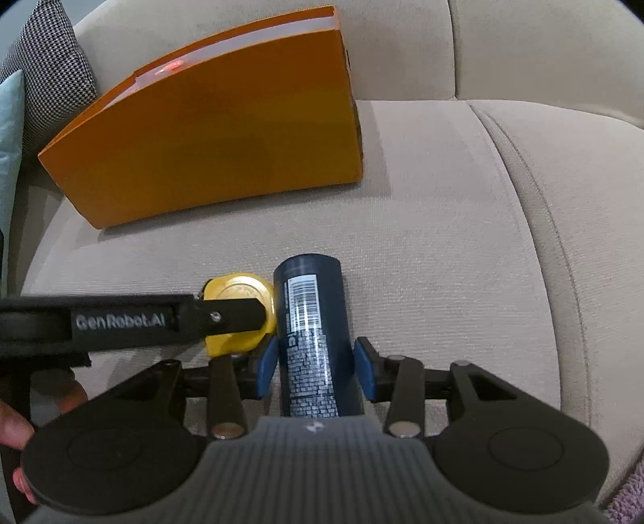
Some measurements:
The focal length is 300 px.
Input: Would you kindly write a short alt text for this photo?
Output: A black gripper reaches towards items resting on a pale sofa.
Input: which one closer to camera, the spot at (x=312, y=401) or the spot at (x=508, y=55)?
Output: The spot at (x=312, y=401).
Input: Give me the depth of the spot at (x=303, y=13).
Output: 25.2 cm.
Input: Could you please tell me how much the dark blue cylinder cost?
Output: Sorry, I can't tell its price from the photo.
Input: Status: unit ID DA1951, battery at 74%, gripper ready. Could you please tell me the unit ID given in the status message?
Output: The unit ID is DA1951.
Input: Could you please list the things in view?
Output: An orange box, a dark blue cylinder with a printed label, a round yellow object, cushions, a light-coloured sofa, a black gripper and part of a hand.
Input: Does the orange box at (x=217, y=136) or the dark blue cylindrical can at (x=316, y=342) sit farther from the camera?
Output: The orange box.
